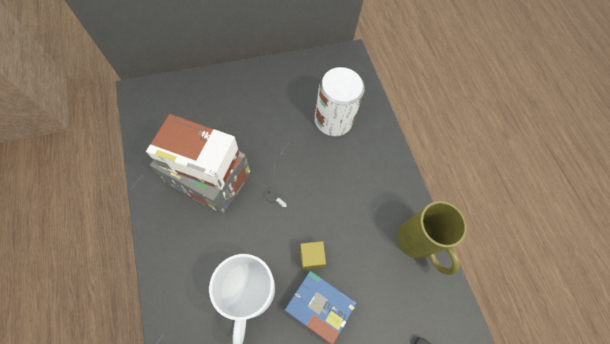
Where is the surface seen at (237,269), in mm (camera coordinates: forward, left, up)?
(516, 106, -154)

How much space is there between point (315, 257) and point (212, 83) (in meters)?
0.39

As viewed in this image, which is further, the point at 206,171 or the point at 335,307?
the point at 335,307

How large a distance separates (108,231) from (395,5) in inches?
79.70

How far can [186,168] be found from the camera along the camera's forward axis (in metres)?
0.45

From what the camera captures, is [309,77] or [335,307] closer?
[335,307]

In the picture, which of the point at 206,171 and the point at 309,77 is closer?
the point at 206,171

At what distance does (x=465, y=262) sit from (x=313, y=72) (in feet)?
4.04

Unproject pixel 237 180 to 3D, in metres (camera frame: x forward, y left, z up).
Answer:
(0.536, 0.109, -0.015)

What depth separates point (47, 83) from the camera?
153.4cm

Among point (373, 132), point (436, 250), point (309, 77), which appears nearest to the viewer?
point (436, 250)

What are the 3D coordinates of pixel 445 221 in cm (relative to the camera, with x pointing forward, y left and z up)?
(50.4, -22.0, -7.8)

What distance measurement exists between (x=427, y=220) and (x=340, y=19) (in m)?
0.47

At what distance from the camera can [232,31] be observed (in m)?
0.68

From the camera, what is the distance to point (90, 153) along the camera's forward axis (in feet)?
5.16

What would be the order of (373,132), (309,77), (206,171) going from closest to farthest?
(206,171), (373,132), (309,77)

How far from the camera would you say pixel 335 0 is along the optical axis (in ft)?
2.23

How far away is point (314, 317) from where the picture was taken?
474 mm

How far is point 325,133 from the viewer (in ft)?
2.02

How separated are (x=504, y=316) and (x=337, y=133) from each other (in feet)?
4.32

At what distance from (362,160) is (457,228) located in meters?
0.21

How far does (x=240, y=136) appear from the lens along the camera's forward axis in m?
0.61

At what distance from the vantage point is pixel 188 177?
490 mm
